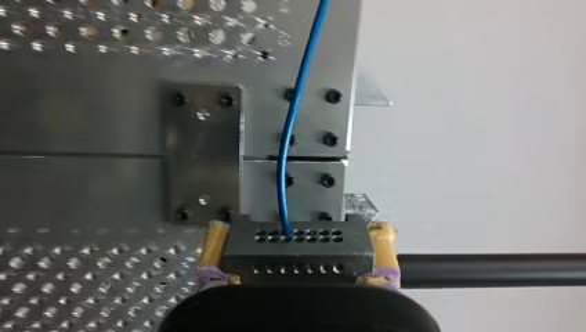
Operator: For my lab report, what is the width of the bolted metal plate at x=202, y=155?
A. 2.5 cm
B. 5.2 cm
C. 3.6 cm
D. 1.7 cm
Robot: B
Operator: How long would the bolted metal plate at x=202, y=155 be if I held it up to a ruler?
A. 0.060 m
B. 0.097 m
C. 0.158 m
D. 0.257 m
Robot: B
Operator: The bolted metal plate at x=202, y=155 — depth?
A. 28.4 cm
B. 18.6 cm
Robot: A
